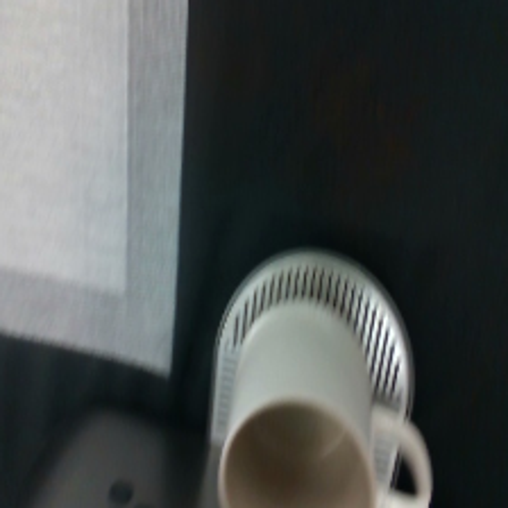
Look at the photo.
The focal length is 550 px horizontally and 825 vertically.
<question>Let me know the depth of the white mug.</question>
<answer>423 millimeters.</answer>
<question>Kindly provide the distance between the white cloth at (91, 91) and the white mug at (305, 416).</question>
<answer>225 millimeters.</answer>
